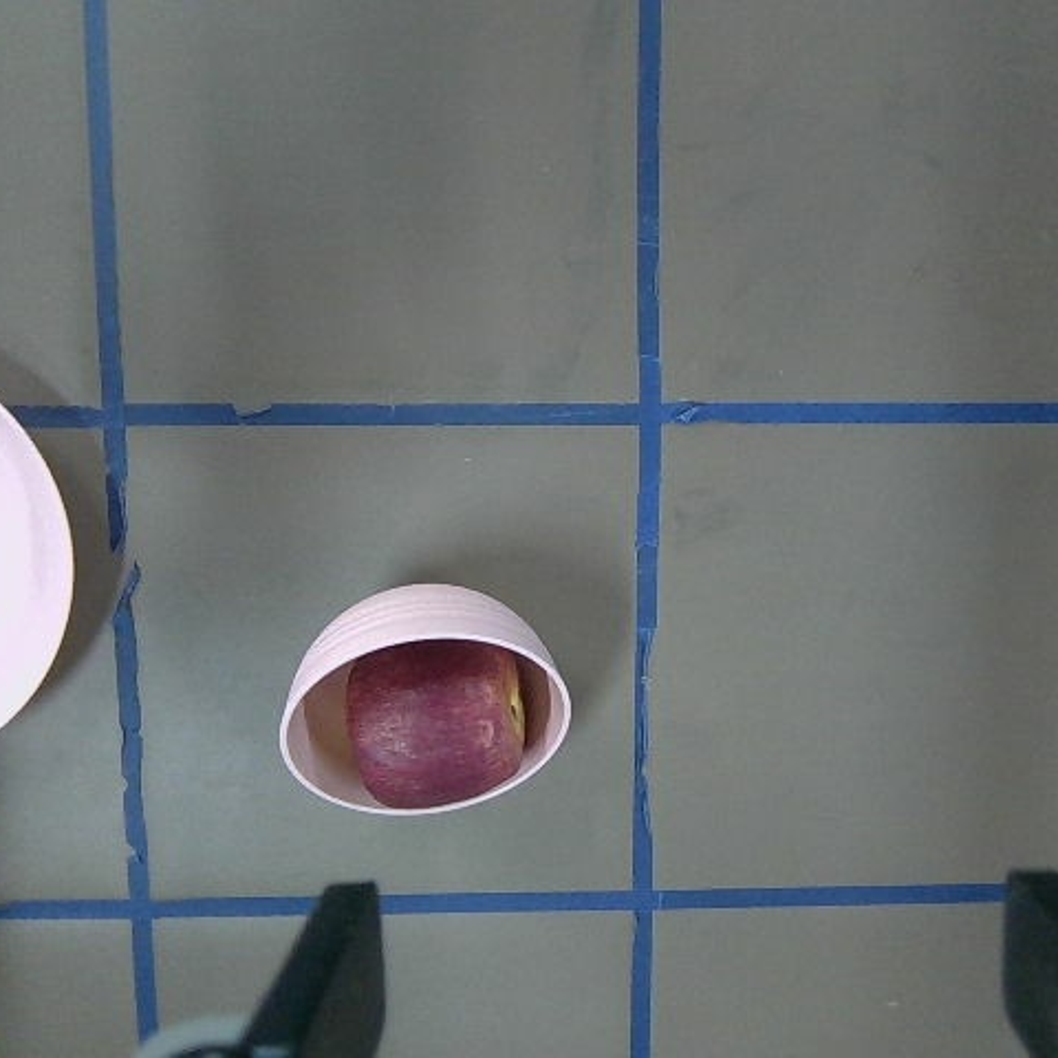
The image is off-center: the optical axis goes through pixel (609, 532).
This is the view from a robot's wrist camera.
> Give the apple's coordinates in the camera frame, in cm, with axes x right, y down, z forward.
(-7.0, 7.0, 41.8)
